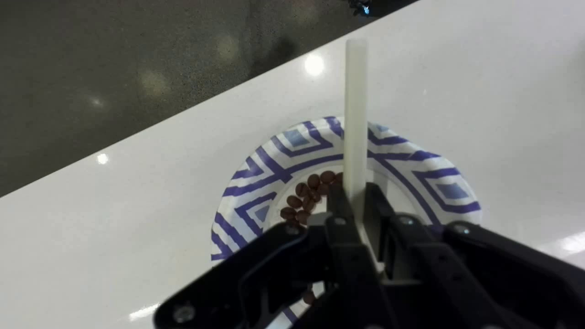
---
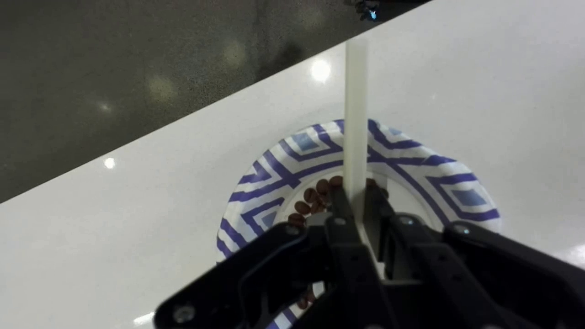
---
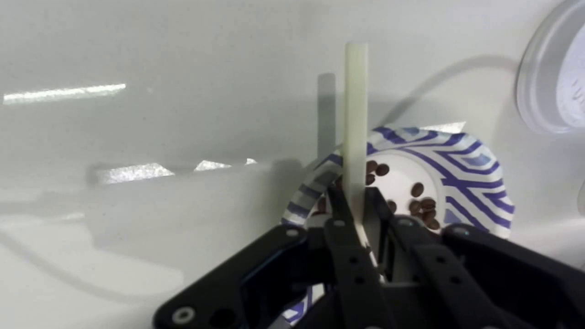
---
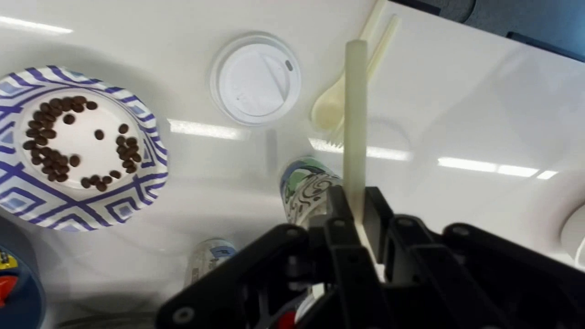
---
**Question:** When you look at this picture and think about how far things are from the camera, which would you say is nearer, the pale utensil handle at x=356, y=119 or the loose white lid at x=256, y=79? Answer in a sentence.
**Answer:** Looking at the pale utensil handle at x=356, y=119 and the loose white lid at x=256, y=79, what sits nearer the lens is the pale utensil handle.

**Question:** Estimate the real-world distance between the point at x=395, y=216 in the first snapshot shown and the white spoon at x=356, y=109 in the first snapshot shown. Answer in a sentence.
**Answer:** distance from the point at x=395, y=216 in the first snapshot shown to the white spoon at x=356, y=109 in the first snapshot shown is roughly 5.0 centimeters

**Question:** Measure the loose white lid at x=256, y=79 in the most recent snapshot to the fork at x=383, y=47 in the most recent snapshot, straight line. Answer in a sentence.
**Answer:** A straight line from the loose white lid at x=256, y=79 in the most recent snapshot to the fork at x=383, y=47 in the most recent snapshot would be 14.3 centimeters long.

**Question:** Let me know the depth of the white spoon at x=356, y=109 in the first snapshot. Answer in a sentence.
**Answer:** Measured from the camera, the white spoon at x=356, y=109 in the first snapshot is 15.0 centimeters away.

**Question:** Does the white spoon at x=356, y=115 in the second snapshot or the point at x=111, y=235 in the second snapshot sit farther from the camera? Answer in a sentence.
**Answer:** Comparing the white spoon at x=356, y=115 in the second snapshot with the point at x=111, y=235 in the second snapshot, the object at greater depth is the point at x=111, y=235 in the second snapshot.

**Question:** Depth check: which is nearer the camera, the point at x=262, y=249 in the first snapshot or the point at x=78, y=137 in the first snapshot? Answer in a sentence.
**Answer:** Depth-wise, of the point at x=262, y=249 in the first snapshot and the point at x=78, y=137 in the first snapshot, the nearer is the point at x=262, y=249 in the first snapshot.

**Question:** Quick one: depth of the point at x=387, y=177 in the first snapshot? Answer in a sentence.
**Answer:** From the lens, the point at x=387, y=177 in the first snapshot is about 20.2 centimeters away.

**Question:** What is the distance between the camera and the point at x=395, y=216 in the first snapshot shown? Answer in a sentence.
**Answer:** The distance from the camera to the point at x=395, y=216 in the first snapshot shown is 13.3 centimeters.

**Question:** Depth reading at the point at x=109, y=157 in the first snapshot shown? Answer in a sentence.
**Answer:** Along the camera's viewing axis, the point at x=109, y=157 in the first snapshot shown is 25.1 centimeters out.

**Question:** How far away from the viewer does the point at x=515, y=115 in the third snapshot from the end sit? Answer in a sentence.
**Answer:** From the lens, the point at x=515, y=115 in the third snapshot from the end is about 18.9 centimeters away.

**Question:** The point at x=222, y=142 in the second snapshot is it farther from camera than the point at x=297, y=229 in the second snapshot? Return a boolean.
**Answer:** true

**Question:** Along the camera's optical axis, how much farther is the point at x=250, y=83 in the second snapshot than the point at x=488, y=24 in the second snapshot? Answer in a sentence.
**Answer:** Subtracting the depth of the point at x=488, y=24 in the second snapshot from that of the point at x=250, y=83 in the second snapshot gives 96.4 centimeters.

